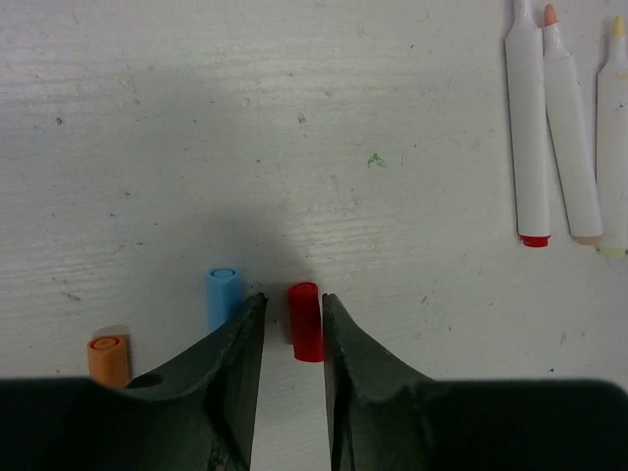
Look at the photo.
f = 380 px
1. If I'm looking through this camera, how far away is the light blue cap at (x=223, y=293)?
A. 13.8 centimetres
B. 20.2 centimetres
A.
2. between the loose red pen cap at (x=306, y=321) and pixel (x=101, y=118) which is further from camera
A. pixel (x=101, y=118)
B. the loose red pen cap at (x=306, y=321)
B.
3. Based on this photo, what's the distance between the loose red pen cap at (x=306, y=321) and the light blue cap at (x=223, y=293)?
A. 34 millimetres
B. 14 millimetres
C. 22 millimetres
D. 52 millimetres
A.
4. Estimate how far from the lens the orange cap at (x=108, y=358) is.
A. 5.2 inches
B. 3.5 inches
A.
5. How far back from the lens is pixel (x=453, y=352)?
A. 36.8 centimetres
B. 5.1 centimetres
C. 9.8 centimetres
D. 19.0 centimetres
D.
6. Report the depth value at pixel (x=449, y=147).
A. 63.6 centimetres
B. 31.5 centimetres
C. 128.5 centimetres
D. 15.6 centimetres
D.
